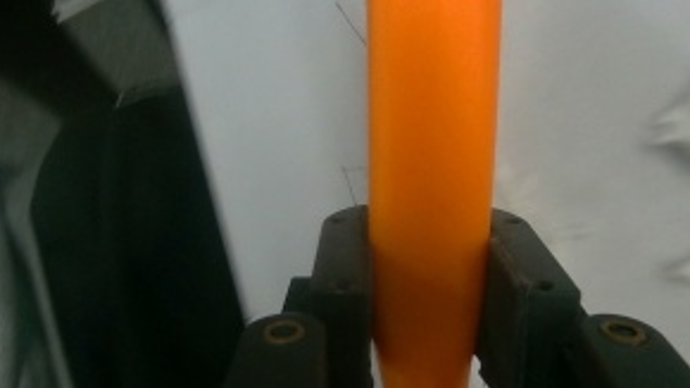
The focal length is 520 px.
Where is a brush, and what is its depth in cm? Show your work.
Pixel: (431, 115)
Edges: (367, 221), (488, 221)
Size in the image = 488 - 367 = 121 px
Physical size: about 2.1 cm
Depth = focal length * physical size / size in the image = 520 * 2.1 / 121 = 9.0 cm
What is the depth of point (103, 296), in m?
0.255
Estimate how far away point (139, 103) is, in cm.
25.8
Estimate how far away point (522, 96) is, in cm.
19.7
